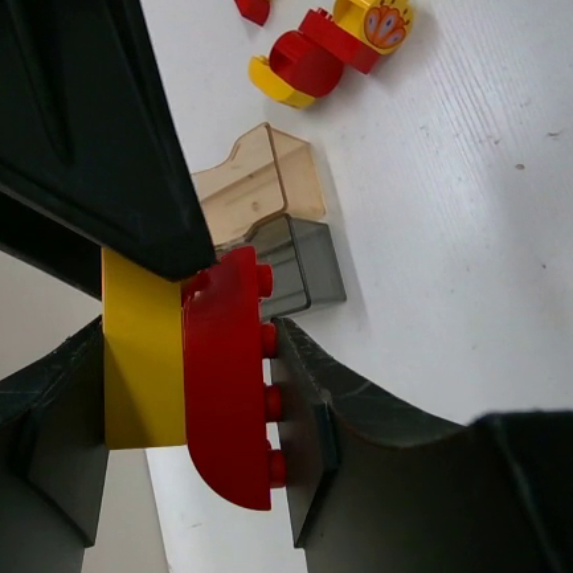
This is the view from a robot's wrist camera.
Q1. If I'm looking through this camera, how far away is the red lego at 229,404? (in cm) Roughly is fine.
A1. Approx. 12 centimetres.

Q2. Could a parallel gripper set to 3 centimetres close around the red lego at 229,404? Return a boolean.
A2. True

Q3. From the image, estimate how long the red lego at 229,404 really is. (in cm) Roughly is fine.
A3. Approx. 6 centimetres.

